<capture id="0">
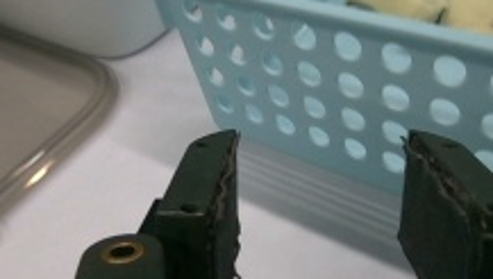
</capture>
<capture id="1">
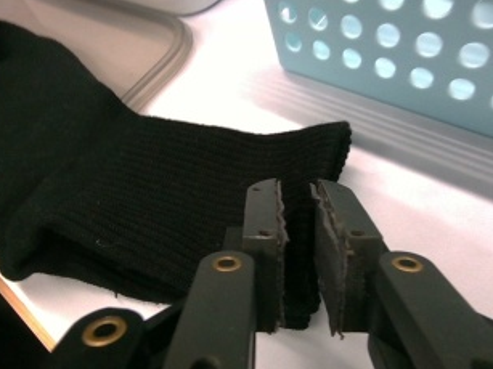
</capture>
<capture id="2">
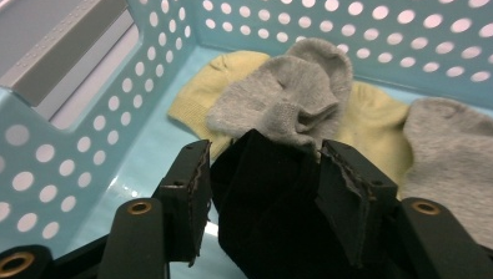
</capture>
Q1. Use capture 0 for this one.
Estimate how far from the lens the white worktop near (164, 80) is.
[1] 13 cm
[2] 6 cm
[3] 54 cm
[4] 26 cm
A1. [4] 26 cm

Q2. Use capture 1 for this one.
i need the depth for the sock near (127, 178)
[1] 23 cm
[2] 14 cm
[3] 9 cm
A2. [2] 14 cm

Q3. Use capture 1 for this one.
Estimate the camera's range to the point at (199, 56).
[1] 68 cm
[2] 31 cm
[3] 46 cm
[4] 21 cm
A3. [4] 21 cm

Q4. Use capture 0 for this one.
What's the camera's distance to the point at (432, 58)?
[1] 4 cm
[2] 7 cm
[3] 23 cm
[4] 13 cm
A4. [4] 13 cm

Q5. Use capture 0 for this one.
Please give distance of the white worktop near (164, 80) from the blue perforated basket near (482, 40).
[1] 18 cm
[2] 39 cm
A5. [1] 18 cm

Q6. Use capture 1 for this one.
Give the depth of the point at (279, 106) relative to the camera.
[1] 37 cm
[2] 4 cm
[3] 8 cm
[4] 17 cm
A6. [4] 17 cm

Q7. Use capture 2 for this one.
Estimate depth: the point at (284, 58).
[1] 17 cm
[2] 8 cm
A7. [1] 17 cm

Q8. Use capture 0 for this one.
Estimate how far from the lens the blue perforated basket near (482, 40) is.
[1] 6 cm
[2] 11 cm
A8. [2] 11 cm

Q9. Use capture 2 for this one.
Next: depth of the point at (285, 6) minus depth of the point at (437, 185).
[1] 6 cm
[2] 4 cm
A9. [2] 4 cm

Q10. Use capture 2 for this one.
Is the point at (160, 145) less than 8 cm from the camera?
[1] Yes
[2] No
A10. [2] No

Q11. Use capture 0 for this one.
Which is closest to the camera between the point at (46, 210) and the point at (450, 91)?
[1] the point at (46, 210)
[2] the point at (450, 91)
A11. [2] the point at (450, 91)

